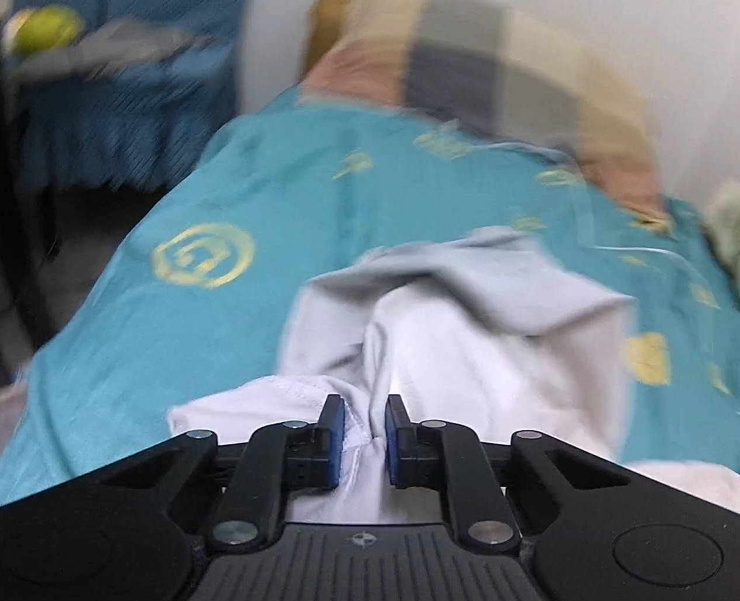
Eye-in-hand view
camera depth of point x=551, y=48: 70 cm
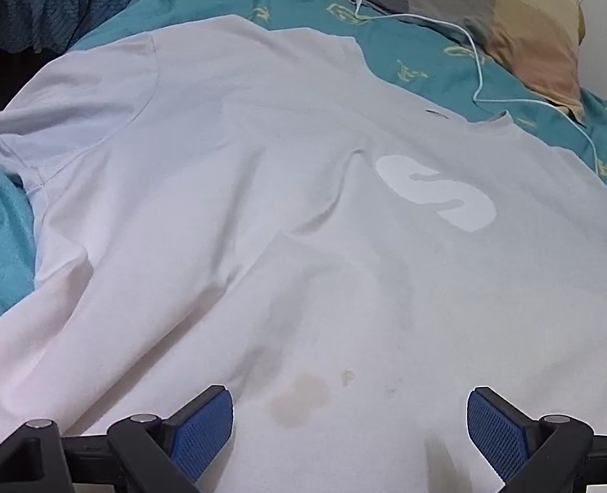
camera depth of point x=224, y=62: 39 cm
